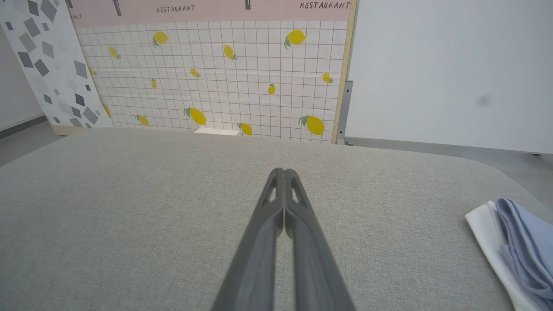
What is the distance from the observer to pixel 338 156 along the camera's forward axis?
42.4 centimetres

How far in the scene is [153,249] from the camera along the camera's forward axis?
0.24m

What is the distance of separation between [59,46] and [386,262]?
1.58 meters

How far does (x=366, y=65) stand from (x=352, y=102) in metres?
0.18

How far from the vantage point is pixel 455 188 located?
0.34 m

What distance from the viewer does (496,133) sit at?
0.99 m

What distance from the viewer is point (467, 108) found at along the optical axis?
964mm

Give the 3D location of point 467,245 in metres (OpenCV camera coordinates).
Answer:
(0.227, 0.108, 0.248)

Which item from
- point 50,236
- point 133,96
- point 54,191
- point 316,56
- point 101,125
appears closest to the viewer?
point 50,236

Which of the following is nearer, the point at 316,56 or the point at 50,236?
the point at 50,236

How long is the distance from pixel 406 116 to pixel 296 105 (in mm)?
558

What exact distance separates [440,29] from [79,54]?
1.65m

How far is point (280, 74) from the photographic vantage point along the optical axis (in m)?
0.88

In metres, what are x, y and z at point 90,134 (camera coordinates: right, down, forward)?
(-0.485, -0.055, 0.538)

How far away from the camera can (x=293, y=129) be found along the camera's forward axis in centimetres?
99.5

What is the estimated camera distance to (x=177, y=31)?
2.859 feet

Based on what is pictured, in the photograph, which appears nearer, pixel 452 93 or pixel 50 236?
pixel 50 236
